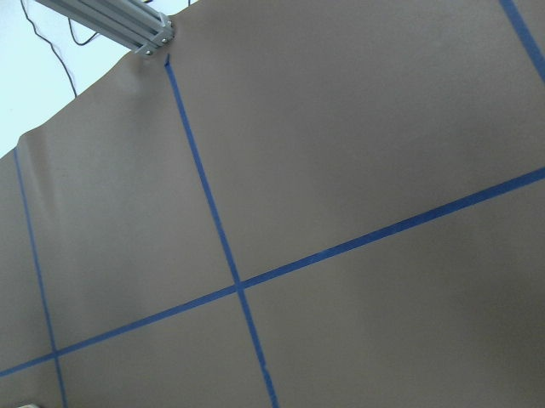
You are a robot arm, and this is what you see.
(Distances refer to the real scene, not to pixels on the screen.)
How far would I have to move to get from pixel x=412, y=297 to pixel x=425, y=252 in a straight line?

4.8 cm.

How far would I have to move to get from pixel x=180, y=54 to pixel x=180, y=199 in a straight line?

21.1 cm.

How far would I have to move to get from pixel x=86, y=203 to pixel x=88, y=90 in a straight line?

19.1 cm.

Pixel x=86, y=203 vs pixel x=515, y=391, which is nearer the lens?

Pixel x=515, y=391.

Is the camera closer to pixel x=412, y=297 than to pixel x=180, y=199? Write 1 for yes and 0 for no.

1

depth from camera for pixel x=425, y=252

40.2 cm.

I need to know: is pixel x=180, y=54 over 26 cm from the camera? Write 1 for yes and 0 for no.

1

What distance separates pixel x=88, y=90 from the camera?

66.3 cm.

